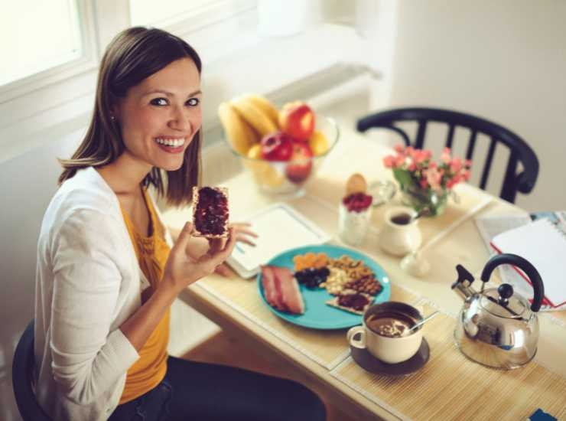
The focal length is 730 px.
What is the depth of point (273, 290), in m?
1.655
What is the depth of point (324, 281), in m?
1.646
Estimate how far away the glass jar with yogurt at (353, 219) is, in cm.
181.2
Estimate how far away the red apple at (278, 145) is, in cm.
194.3
